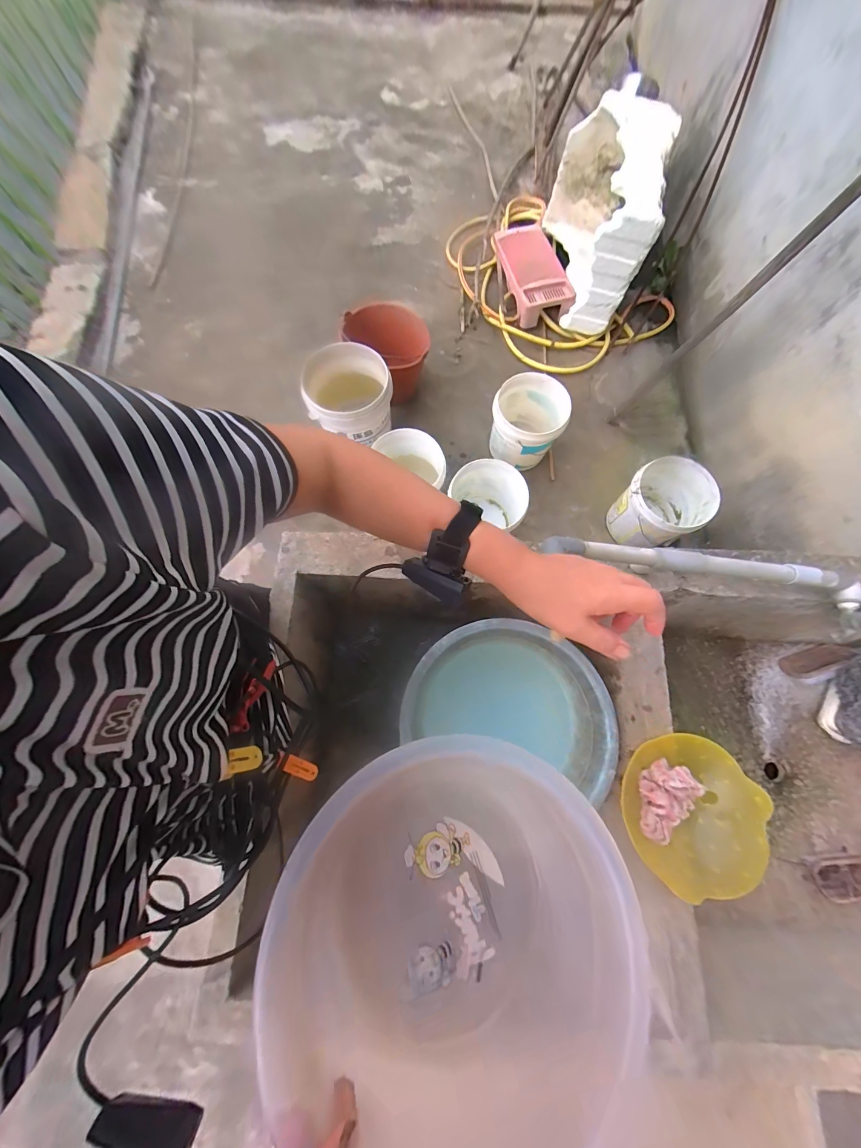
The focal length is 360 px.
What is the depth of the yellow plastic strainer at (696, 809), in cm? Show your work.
Edges: (696, 735), (696, 905)
True size ≈ 23.1 cm
Apparent size = 905 - 735 = 170 px
Distance from the camera = focal length × true size / apparent size = 360 × 23.1 / 170 = 48.9 cm
